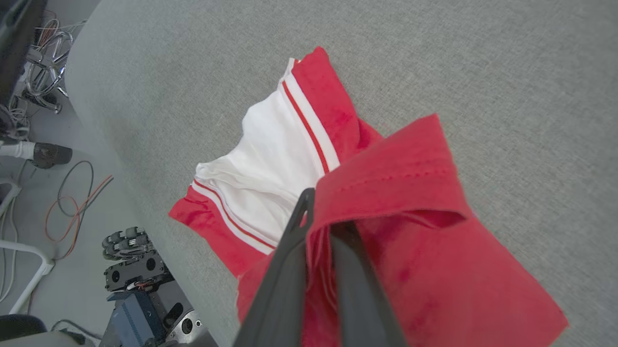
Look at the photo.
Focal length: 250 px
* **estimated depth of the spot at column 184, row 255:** 24.7 cm
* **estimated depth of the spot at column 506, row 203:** 15.1 cm
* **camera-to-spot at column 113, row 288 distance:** 53.4 cm
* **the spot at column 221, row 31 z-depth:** 26.1 cm
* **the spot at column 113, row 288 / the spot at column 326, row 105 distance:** 64.6 cm
